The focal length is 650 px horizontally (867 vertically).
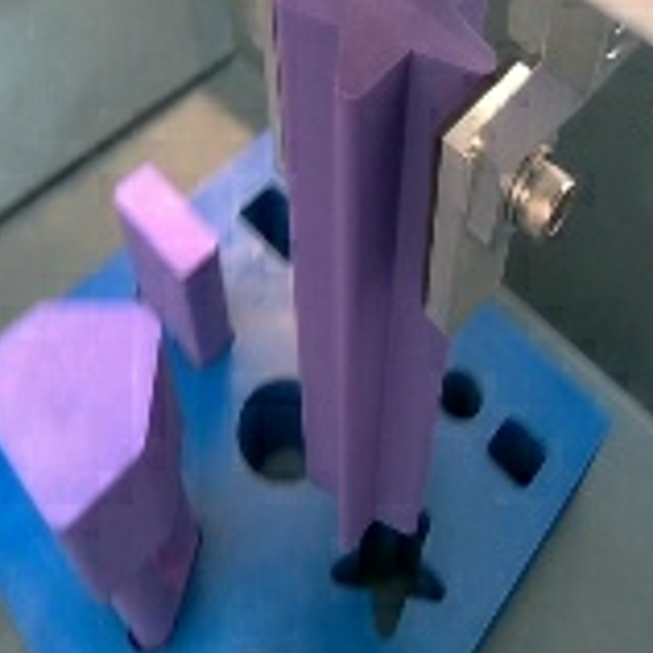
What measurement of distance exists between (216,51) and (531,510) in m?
0.355

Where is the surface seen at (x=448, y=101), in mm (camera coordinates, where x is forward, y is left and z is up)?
(114, -22, 30)

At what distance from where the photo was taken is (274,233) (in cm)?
38.9

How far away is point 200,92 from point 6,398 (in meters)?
0.337

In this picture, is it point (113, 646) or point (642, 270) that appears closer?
point (113, 646)

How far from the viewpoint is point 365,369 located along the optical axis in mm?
164

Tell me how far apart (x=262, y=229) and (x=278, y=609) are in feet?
0.594

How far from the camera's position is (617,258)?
1.112 ft

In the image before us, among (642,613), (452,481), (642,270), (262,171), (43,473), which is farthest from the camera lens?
(262,171)

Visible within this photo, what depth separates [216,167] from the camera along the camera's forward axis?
44.8 cm

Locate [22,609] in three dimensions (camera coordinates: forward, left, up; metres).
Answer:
(0.255, 0.119, -0.083)

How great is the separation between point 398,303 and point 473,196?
0.050m

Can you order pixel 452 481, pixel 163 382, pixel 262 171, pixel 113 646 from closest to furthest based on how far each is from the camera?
pixel 163 382
pixel 113 646
pixel 452 481
pixel 262 171

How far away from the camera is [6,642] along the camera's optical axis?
0.299 metres

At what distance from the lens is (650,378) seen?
347 millimetres

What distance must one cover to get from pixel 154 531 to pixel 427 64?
0.446 ft

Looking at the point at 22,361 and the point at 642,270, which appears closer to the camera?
the point at 22,361

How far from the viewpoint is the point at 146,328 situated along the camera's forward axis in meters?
0.192

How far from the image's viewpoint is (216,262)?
0.923 ft

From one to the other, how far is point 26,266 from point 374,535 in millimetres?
257

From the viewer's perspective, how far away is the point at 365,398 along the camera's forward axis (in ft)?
0.566

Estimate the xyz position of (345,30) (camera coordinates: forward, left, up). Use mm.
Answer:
(112, -3, 38)

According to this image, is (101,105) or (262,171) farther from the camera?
(101,105)
